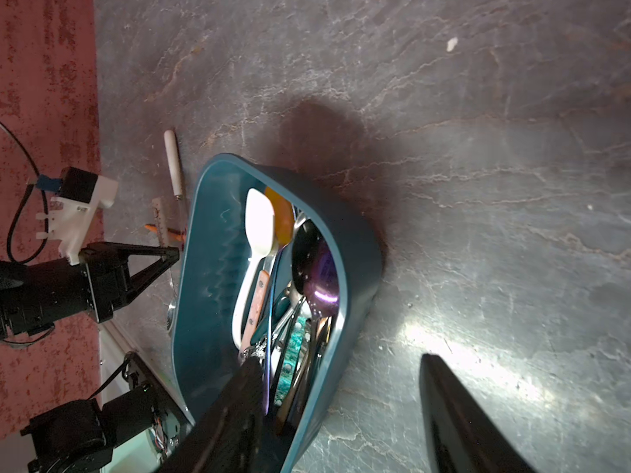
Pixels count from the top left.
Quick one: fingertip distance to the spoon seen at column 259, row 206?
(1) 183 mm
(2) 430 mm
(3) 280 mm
1
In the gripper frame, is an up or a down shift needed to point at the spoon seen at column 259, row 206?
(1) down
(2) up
1
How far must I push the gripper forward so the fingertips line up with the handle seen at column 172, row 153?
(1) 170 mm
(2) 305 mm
2
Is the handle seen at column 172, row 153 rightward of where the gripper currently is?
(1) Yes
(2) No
2
